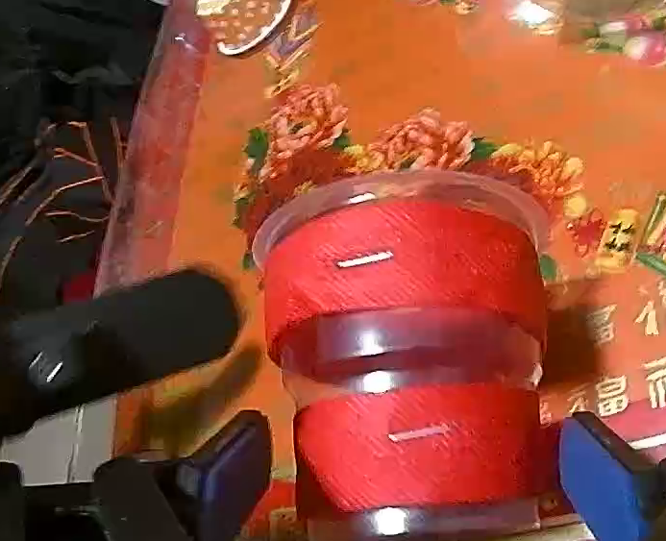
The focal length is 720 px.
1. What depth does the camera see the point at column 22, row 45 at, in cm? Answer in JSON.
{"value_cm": 103.1}
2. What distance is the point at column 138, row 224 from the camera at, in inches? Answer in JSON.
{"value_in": 13.9}
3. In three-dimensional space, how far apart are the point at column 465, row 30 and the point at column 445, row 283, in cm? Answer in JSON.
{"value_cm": 17.9}
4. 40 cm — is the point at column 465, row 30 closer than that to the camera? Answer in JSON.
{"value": true}
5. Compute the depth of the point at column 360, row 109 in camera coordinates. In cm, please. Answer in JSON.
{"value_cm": 28.7}
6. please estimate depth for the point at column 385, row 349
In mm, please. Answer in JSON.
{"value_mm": 124}
